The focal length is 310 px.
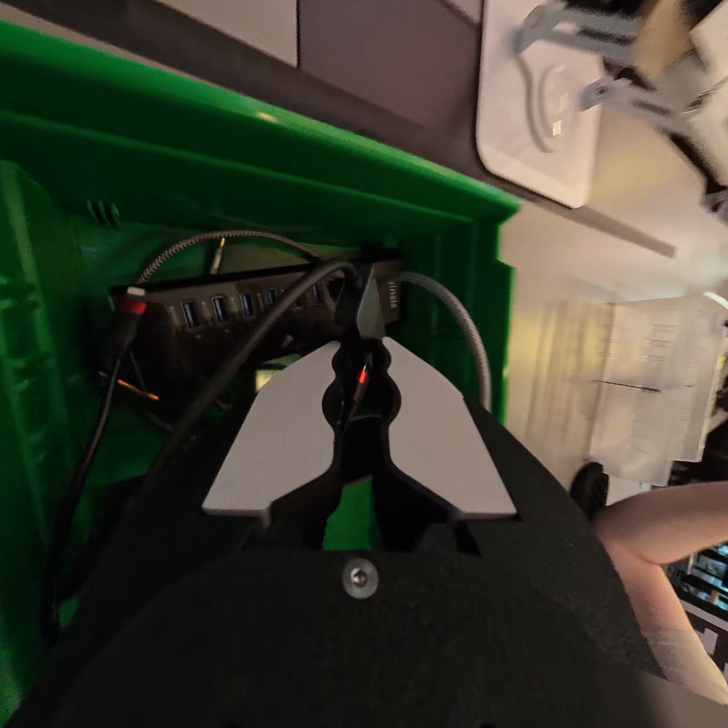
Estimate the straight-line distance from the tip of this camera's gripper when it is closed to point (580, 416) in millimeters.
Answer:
507

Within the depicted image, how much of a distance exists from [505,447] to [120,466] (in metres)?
0.193

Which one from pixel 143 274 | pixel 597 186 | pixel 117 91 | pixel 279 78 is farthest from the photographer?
pixel 597 186

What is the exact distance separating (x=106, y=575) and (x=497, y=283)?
0.625 ft

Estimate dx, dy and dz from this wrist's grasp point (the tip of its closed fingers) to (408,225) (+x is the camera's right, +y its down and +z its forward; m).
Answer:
(0.028, -0.075, 0.038)

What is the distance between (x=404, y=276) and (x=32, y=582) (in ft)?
0.653

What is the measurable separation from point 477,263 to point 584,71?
0.362 metres

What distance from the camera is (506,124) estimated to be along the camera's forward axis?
29.1 cm

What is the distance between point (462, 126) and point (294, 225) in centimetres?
20.4

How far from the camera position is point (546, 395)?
1.387 feet

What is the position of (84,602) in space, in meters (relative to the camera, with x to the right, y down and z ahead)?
(-0.045, 0.039, 0.049)

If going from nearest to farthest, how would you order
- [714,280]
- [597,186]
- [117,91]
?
[117,91] → [597,186] → [714,280]

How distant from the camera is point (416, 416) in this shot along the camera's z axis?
0.285 ft

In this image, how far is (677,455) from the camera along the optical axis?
571 mm

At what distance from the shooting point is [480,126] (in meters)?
0.272

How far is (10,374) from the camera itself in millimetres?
86

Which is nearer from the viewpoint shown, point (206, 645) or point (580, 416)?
point (206, 645)

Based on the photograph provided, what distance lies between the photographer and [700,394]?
0.559m

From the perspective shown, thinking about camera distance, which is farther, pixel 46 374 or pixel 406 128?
pixel 406 128

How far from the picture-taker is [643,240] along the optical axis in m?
0.530

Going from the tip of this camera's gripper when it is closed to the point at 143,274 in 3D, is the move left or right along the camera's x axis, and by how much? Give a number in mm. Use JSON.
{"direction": "left", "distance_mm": 107}

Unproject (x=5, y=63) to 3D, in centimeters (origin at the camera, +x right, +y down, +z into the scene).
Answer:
(-7.5, -6.3, 6.4)

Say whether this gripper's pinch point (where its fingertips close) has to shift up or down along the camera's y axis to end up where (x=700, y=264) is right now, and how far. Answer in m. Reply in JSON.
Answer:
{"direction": "up", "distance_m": 0.269}

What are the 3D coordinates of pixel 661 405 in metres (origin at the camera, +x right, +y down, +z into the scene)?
(0.444, 0.063, 0.456)

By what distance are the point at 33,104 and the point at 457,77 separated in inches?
11.68

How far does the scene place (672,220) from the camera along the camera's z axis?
598 mm

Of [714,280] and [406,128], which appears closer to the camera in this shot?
[406,128]
